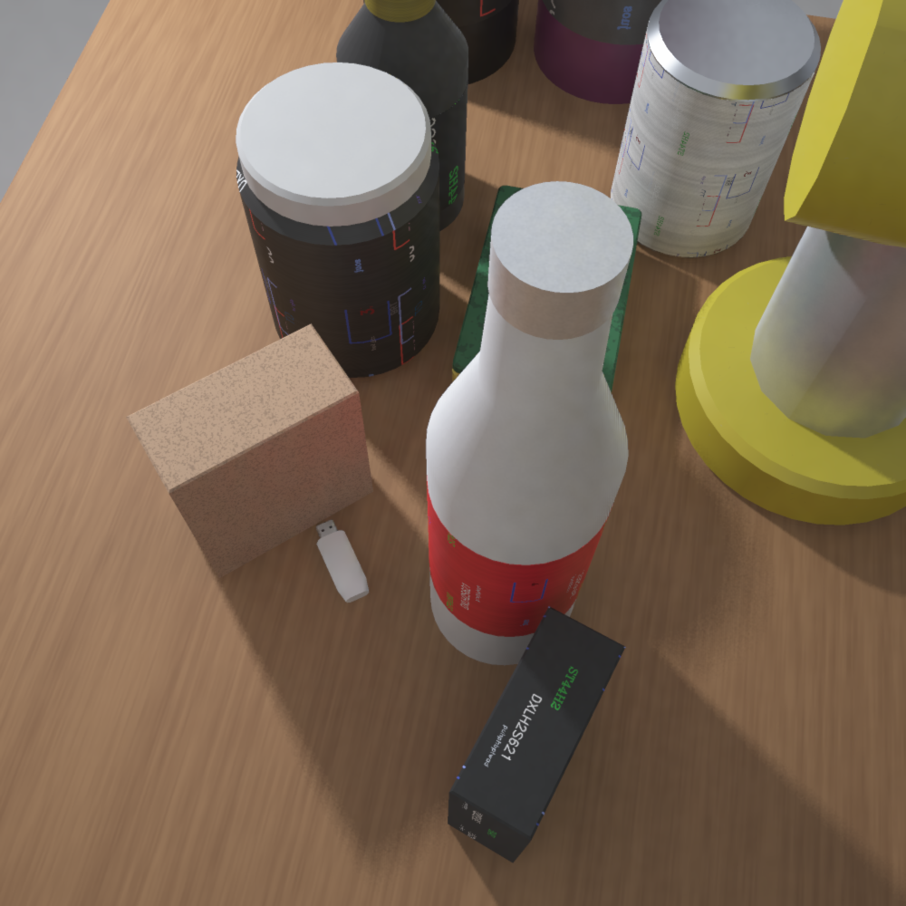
[request] open gripper how much for the box at (260, 448)?
[reply] About 76 millimetres
[request] Could you check which is nearer to the camera, the plug at (342, 562) or the box at (260, 448)?
[reply] The box
